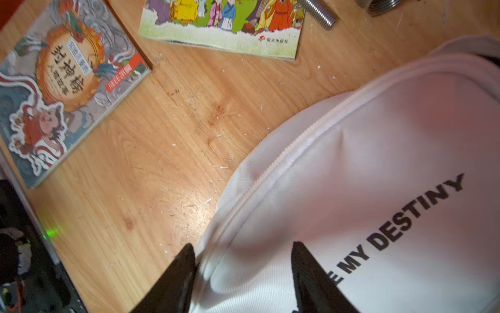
Question: What's the remaining forward stroke to the dragon cover at <62, 81>? Answer in inches. Just the number.
Answer: 7.8

Question: What would it take, sideways and vertically, for the arm to point at the dragon cover at <62, 81>? Answer in inches.
Answer: 9.8 left, then 2.3 up

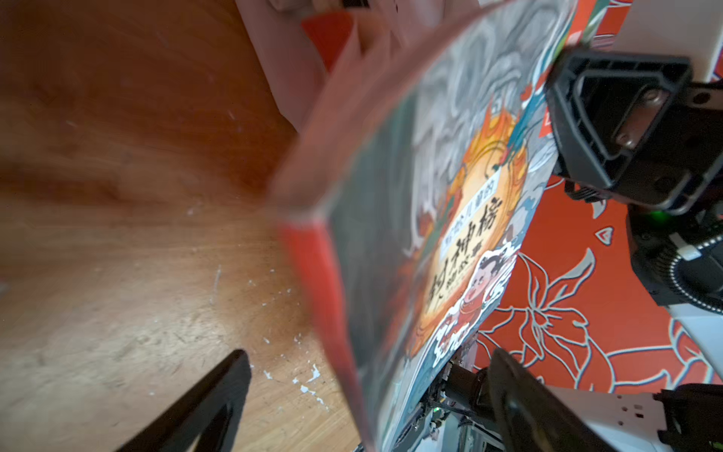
Question: What's the remaining forward stroke to the picture book at <450, 234>? Answer in inches. Just the number.
Answer: 1.3

Question: What would it take, sideways and vertically, for the arm to point at the picture book at <450, 234>? Answer in inches.
Answer: 1.5 right, then 1.3 up

